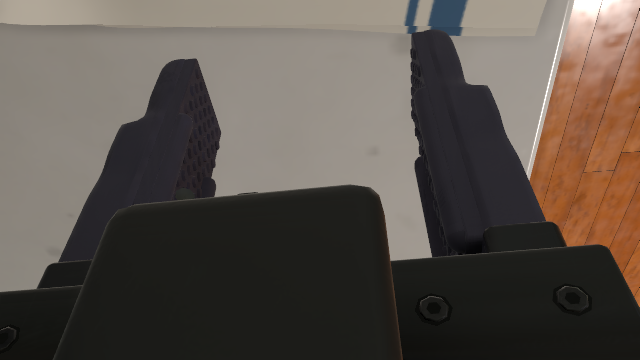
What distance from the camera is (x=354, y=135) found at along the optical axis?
31.9cm

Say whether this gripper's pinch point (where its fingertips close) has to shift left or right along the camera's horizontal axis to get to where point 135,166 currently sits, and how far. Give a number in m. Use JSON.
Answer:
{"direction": "left", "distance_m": 0.038}

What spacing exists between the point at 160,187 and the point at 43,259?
0.352 metres

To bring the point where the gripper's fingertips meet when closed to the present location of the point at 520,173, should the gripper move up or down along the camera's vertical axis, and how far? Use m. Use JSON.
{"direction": "down", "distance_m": 0.027}

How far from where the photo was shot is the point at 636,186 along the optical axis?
1.540 m

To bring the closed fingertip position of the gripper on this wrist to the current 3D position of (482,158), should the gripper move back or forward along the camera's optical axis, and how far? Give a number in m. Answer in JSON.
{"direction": "back", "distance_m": 0.054}

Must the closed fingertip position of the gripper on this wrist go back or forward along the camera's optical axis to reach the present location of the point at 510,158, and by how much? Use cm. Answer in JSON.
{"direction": "back", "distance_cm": 5.5}

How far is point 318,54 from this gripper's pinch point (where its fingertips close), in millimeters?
131

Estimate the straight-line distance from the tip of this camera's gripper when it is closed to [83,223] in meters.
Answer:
0.078

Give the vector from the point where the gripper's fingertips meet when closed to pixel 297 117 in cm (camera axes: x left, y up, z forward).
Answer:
(1.0, 0.9, 15.4)

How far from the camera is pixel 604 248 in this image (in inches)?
2.84

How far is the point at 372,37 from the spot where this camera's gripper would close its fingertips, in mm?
131

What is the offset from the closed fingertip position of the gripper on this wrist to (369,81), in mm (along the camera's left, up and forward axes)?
(-31, 27, 137)

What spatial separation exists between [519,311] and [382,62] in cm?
23.2

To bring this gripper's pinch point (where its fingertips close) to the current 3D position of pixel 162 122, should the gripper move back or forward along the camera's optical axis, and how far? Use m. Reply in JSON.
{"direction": "back", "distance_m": 0.029}

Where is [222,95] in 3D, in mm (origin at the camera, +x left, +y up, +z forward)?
(56, 49, 299)

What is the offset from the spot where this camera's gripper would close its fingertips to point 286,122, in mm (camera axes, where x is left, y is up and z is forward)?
(17, 6, 157)

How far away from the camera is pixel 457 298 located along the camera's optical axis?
0.069 meters

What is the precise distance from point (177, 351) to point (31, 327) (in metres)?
0.043

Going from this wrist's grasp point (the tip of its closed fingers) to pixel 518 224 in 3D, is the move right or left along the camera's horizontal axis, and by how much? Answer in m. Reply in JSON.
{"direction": "right", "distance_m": 0.037}
